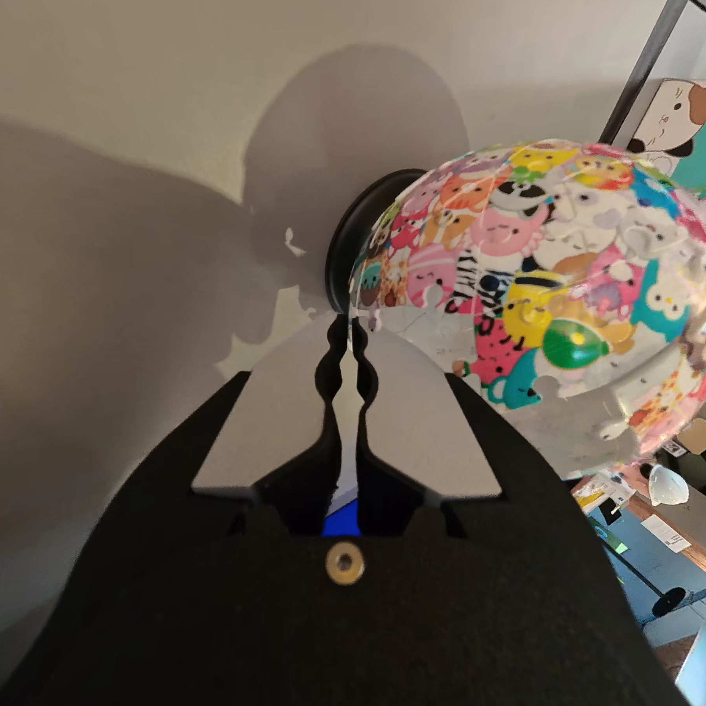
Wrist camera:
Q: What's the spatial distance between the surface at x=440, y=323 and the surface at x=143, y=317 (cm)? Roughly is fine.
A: About 11 centimetres.
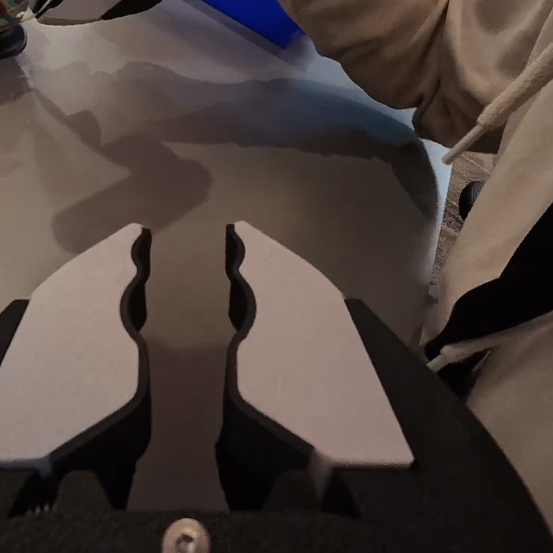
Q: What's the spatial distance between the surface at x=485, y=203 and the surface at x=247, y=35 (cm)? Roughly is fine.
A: About 36 centimetres.
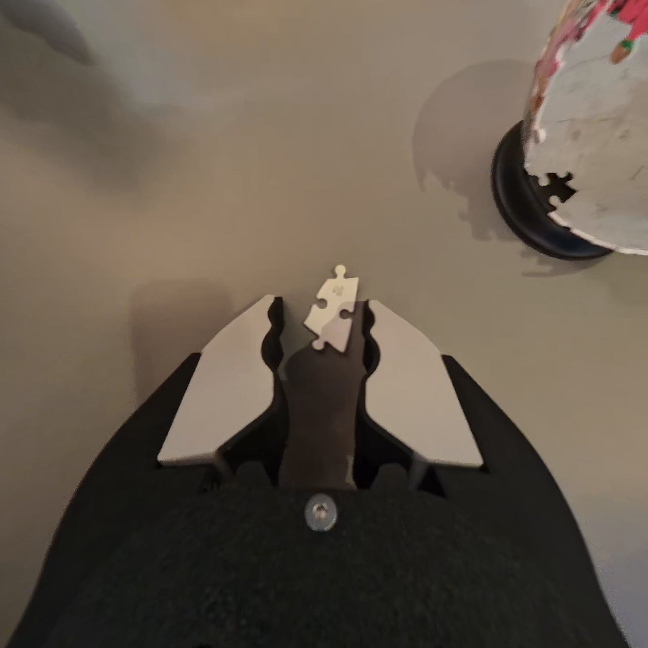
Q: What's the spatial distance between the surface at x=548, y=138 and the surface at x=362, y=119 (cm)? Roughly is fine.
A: About 9 centimetres.
